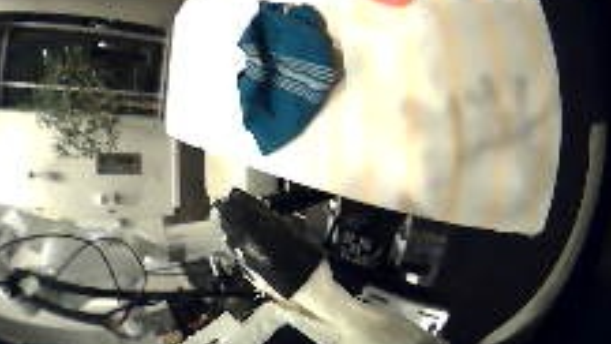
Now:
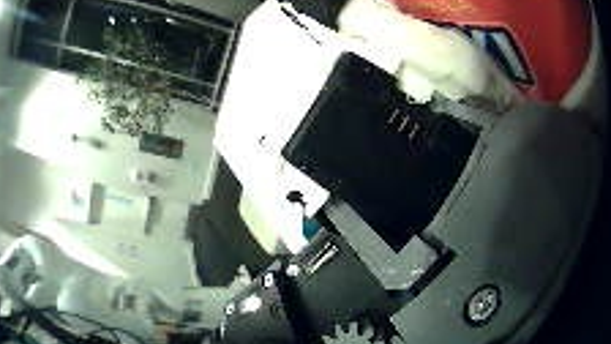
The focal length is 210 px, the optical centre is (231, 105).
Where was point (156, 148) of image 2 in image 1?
[115, 169]
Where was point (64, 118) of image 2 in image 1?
[17, 156]
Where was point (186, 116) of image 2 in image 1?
[137, 128]
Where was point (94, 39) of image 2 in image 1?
[32, 70]
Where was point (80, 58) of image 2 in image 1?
[22, 92]
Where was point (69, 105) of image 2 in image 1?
[20, 140]
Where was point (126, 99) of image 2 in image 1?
[76, 122]
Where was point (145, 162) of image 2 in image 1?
[107, 184]
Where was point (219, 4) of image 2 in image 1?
[151, 14]
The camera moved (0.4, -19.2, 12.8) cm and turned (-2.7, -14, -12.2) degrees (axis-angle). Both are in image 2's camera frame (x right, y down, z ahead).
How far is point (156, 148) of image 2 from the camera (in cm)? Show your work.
Match in image 1: (115, 169)
Lens distortion: too large to triangulate
Depth ≈ 331.5 cm
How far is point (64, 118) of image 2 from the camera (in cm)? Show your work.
Match in image 1: (17, 156)
Lens distortion: too large to triangulate
Depth ≈ 284.3 cm
